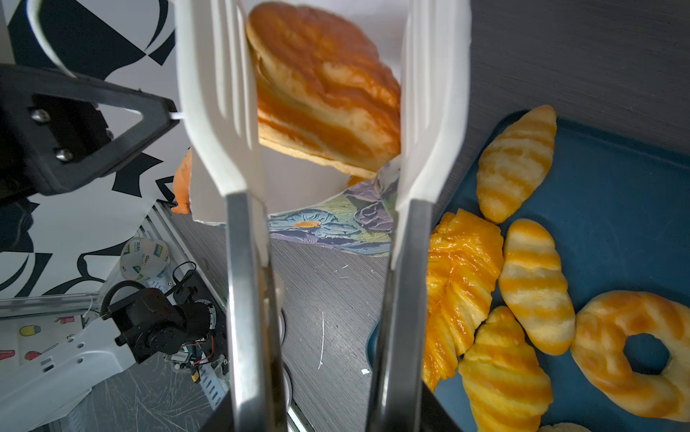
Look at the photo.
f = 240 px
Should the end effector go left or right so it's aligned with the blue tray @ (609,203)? right
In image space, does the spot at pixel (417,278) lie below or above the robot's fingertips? In the shot, the spot at pixel (417,278) is above the robot's fingertips.
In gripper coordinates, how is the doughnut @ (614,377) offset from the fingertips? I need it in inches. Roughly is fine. It's 11 in right, 5 in down and 3 in forward in the gripper's frame.
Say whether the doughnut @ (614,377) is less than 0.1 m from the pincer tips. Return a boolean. false
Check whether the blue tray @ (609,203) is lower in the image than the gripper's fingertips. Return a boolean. False.
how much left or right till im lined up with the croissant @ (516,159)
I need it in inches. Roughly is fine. It comes to 8 in right.
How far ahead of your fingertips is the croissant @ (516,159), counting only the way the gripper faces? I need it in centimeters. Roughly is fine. 20 cm ahead.
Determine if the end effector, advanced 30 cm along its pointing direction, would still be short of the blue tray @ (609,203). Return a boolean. false
